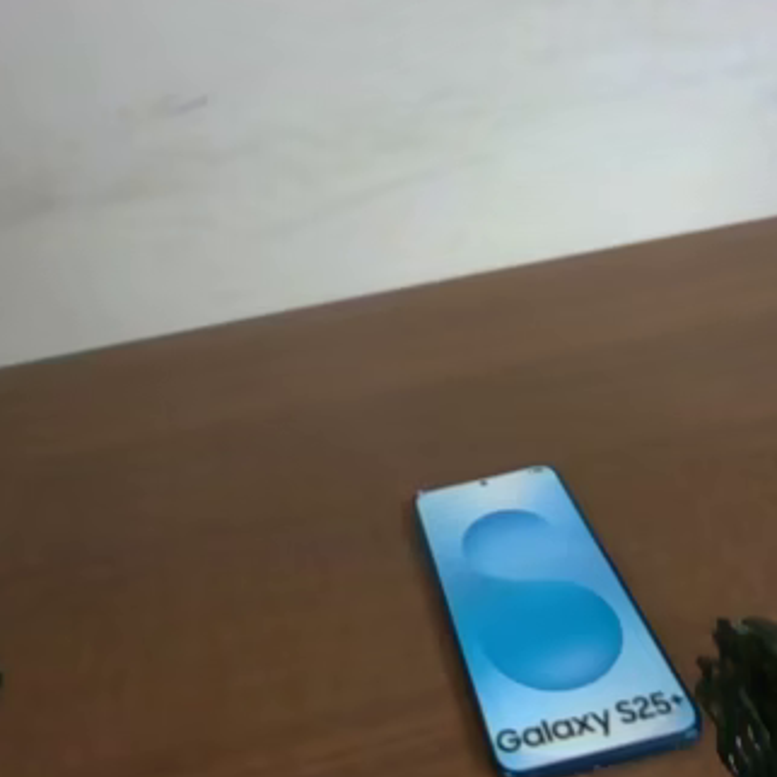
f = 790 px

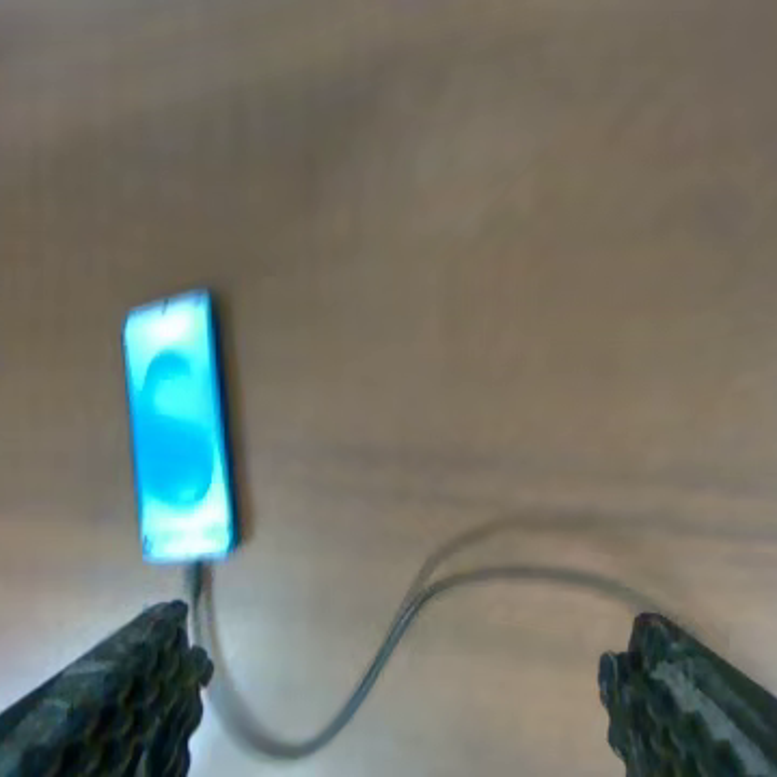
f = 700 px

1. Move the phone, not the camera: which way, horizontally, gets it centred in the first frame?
left
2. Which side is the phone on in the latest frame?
left
